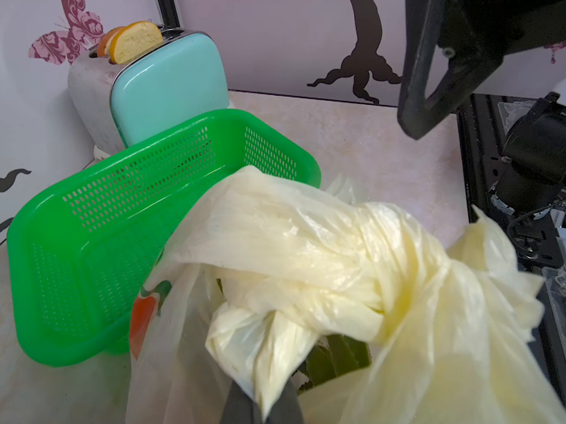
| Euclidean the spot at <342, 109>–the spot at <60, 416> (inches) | 26.7 |
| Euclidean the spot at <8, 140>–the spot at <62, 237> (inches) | 9.1 |
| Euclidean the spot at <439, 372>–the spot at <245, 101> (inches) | 28.1 |
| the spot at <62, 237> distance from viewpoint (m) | 0.404 |
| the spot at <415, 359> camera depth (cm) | 8.0 |
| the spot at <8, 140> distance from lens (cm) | 46.9 |
